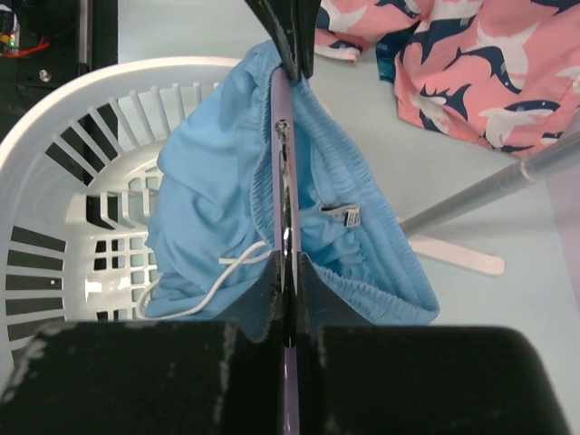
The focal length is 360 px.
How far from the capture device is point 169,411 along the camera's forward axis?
0.097 feet

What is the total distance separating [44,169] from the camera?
0.34 metres

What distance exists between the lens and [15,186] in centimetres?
31.4

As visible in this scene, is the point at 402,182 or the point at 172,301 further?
the point at 402,182

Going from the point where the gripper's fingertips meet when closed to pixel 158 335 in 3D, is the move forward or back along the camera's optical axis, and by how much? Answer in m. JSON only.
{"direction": "back", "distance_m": 0.116}

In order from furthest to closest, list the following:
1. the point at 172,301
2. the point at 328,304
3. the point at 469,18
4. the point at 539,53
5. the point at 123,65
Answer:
the point at 539,53, the point at 469,18, the point at 172,301, the point at 123,65, the point at 328,304

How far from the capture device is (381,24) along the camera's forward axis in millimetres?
502

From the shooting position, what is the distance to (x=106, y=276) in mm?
432

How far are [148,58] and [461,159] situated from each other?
51.8 cm

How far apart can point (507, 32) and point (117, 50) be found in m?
0.56

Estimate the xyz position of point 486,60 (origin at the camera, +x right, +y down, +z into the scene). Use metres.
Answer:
(0.289, -0.240, 0.527)

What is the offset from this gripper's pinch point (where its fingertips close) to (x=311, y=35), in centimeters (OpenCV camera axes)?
(1.1, -12.2, 5.3)

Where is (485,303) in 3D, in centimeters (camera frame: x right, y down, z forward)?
(29.5, 12.9, 54.2)

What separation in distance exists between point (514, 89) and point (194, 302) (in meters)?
0.55

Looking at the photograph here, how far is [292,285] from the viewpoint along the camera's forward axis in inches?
4.17

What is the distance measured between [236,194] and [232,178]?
19 mm

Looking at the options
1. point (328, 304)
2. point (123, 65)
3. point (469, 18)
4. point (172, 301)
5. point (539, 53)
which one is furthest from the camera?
point (539, 53)

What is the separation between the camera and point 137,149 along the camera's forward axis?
453 mm

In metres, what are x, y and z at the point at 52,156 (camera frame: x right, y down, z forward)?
(-0.267, -0.070, 0.387)

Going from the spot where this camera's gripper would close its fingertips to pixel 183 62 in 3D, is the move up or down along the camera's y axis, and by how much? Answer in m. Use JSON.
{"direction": "up", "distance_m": 0.173}

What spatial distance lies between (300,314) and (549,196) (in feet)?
2.27

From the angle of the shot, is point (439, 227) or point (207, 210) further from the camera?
point (439, 227)

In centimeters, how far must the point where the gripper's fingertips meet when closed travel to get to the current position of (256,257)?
26.2

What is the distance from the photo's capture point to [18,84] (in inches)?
18.14

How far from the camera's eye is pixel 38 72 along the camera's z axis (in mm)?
469

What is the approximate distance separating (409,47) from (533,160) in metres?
0.31

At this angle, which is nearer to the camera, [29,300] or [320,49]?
[29,300]
